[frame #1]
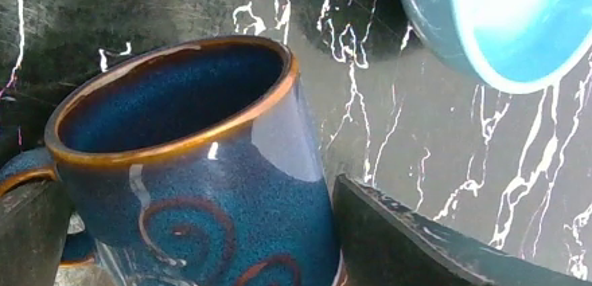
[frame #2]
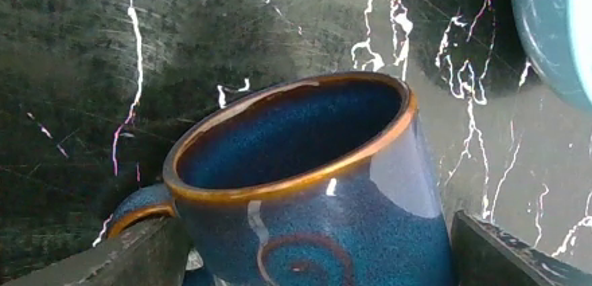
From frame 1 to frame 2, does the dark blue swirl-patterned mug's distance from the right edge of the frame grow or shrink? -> Shrink
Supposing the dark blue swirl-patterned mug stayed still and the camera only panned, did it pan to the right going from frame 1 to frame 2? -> No
